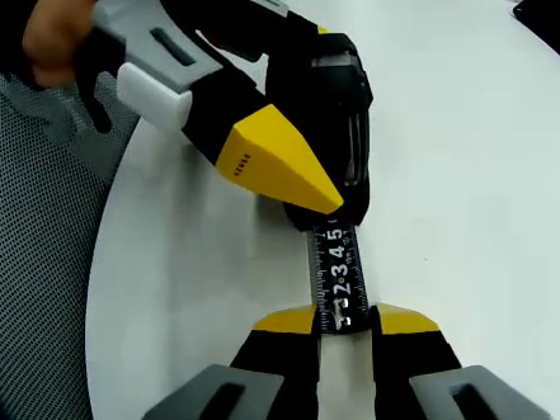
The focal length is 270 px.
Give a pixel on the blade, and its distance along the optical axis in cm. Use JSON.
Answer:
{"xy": [335, 263], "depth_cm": 12.6}

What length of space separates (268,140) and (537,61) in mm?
360

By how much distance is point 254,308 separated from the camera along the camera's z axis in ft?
0.457

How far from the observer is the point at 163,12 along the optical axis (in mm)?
92

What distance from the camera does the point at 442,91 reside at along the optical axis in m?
0.181

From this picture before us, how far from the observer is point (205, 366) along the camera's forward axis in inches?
5.12

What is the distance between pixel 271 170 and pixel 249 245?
0.072m

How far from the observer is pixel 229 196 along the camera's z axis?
178 millimetres

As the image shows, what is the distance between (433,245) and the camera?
13.0cm

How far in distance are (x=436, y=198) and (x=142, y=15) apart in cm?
18.5

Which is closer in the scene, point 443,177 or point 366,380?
point 366,380

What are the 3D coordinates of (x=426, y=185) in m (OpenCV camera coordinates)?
(0.089, -0.014, 0.147)

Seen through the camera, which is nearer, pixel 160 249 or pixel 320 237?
pixel 320 237

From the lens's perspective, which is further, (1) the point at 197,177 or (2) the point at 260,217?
(1) the point at 197,177

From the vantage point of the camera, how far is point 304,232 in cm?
15.2

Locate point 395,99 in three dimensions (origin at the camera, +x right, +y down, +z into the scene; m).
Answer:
(0.090, -0.088, 0.187)

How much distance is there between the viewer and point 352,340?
119 mm

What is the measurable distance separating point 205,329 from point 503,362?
0.537 ft
